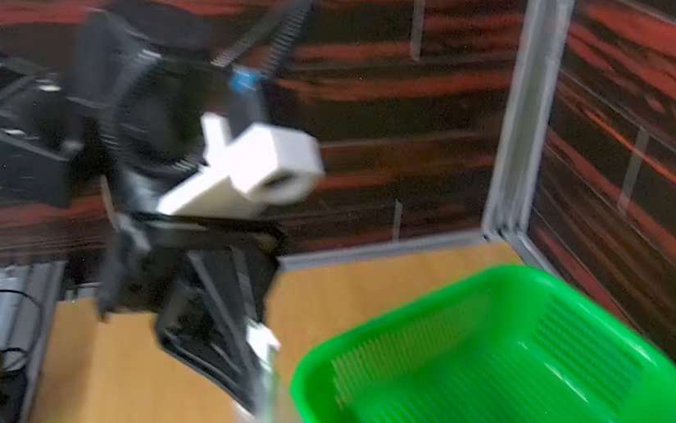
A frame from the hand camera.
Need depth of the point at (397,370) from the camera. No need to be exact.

66 centimeters.

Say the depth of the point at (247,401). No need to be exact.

27 centimeters.

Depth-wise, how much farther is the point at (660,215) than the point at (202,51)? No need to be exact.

34 centimeters.

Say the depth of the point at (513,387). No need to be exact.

67 centimeters.

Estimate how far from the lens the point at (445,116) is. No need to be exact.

88 centimeters.

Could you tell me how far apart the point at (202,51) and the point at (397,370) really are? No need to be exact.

46 centimeters.

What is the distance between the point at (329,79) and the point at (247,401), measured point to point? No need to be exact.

60 centimeters.

